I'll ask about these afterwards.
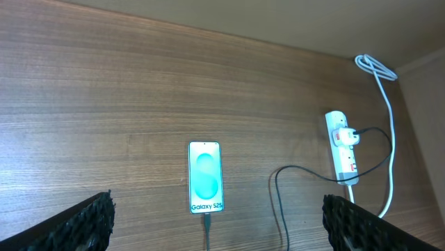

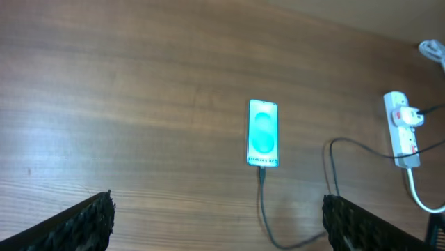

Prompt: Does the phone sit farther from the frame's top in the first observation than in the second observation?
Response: yes

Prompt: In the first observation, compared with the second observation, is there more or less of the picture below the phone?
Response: less

